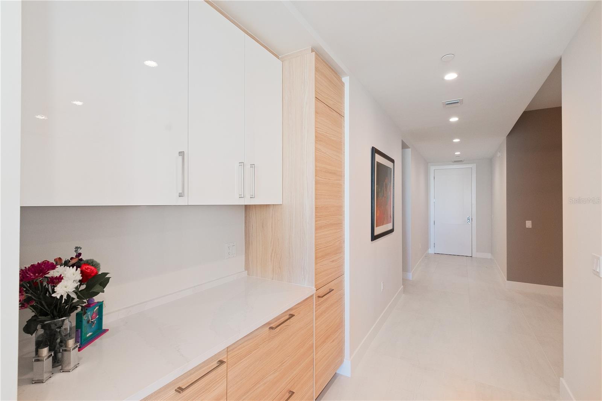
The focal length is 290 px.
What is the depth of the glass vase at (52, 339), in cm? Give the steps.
Opposite edges: (54, 319), (54, 367)
Real size ≈ 15.7 cm
Apparent size = 367 - 319 = 48 px
Depth = focal length · real size / apparent size = 290 · 15.7 / 48 = 94.9 cm
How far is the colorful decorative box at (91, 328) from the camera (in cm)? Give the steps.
Opposite edges: (102, 301), (79, 350)
Real size ≈ 21.1 cm
Apparent size = √((102 - 79)² + (350 - 301)²) = 54 px
Depth = focal length · real size / apparent size = 290 · 21.1 / 54 = 113.3 cm
